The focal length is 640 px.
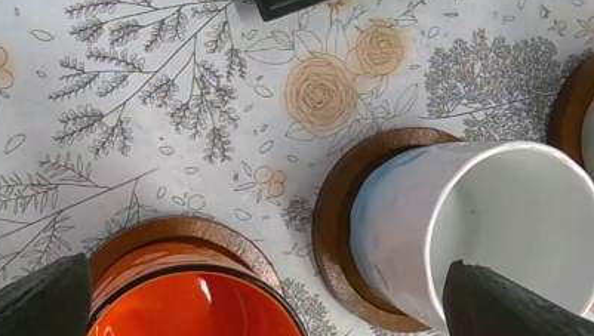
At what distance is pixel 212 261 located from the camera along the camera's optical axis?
0.229 meters

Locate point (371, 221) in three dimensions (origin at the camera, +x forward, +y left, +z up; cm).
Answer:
(29.6, -3.4, -2.5)

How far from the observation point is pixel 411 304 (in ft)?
0.875

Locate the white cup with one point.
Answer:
[479,239]

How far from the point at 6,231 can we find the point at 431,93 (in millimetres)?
227

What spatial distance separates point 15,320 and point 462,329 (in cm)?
9.2

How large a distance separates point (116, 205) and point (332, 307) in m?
0.124

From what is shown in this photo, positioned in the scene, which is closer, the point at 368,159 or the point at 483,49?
the point at 368,159

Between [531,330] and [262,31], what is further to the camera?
[262,31]

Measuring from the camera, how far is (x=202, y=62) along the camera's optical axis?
31.3cm

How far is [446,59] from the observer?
35.5 cm

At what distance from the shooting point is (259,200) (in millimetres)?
323

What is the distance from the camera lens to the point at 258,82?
12.68 inches

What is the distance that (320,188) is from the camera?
333 millimetres

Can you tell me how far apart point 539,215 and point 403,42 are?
0.381 ft

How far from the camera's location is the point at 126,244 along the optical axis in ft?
0.966

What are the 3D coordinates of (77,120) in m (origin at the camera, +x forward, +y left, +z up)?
(0.295, 0.102, 0.022)

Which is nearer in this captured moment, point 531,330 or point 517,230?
point 531,330
